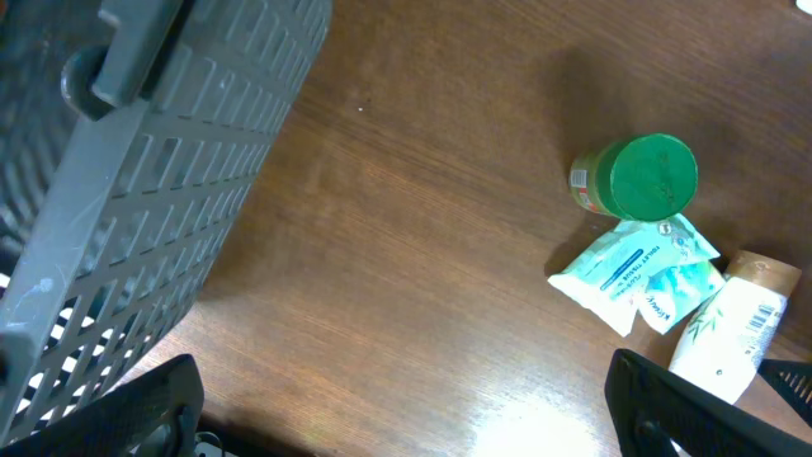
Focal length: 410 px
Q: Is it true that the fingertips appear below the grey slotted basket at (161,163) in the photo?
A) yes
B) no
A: A)
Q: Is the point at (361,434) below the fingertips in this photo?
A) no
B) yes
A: B)
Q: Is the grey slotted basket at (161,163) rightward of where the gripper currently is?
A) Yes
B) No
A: B)
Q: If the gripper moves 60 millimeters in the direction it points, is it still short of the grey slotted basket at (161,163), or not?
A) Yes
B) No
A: A)
